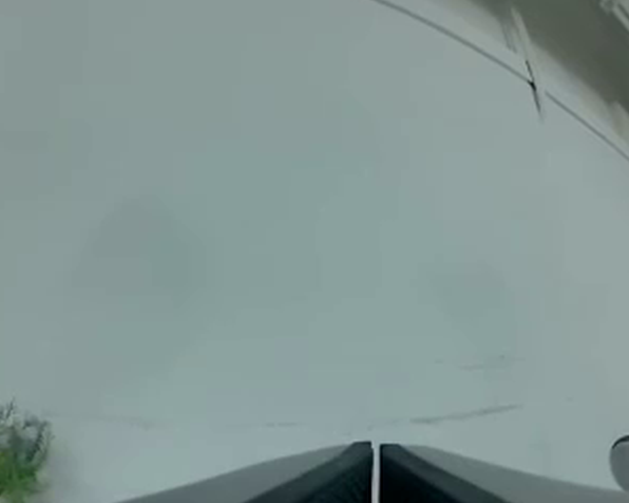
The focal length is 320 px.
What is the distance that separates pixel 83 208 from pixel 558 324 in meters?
1.087

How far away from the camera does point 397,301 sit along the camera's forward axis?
581 mm

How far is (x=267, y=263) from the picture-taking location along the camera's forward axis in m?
0.539

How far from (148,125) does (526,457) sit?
1.063 metres

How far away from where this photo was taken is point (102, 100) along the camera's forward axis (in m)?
0.543

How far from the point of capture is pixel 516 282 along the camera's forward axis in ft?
2.240

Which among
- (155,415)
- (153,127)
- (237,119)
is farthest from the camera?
(237,119)

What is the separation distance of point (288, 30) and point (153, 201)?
0.522 meters

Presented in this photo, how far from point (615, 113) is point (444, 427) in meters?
2.274

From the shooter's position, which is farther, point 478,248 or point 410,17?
point 410,17

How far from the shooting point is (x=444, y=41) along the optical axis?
2.933ft

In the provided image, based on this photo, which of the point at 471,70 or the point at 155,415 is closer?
the point at 155,415

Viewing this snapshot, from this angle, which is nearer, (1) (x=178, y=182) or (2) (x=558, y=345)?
(1) (x=178, y=182)

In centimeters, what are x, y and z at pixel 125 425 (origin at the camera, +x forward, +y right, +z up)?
(40.9, -28.8, -24.5)

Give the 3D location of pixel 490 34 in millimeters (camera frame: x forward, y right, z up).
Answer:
(1111, 705, 957)

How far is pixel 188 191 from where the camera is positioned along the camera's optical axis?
53.9 cm

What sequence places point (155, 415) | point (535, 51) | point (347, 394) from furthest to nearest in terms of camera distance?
point (535, 51)
point (347, 394)
point (155, 415)

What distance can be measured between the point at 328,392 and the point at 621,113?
241.7cm

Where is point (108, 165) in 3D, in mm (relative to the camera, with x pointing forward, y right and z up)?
(514, -353, 149)

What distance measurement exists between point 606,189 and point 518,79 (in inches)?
23.94

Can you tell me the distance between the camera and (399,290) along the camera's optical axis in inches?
23.14

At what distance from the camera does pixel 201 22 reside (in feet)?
2.140

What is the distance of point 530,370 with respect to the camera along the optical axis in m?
0.621
